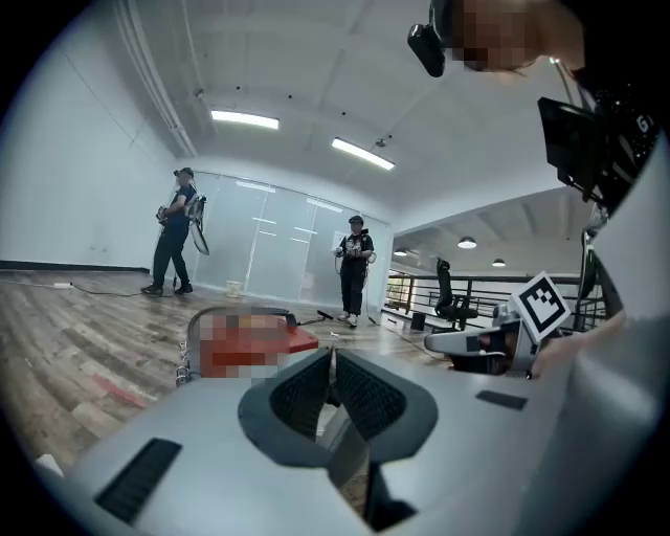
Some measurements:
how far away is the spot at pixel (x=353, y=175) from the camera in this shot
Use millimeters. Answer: ~3639 mm
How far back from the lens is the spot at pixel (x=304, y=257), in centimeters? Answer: ~324.1 cm
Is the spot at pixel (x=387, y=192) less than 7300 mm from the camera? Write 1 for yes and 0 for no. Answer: 1
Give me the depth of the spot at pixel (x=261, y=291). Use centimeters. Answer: ~295.5 cm
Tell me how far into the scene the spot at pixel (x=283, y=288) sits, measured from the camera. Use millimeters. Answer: ~3098 mm
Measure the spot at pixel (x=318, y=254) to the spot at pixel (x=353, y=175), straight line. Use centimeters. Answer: ~224.0 cm
